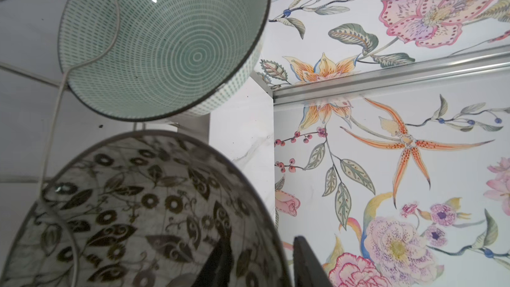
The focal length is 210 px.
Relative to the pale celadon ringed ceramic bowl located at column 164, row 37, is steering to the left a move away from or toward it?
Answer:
toward
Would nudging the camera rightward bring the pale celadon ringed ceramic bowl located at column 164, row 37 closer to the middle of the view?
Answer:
no
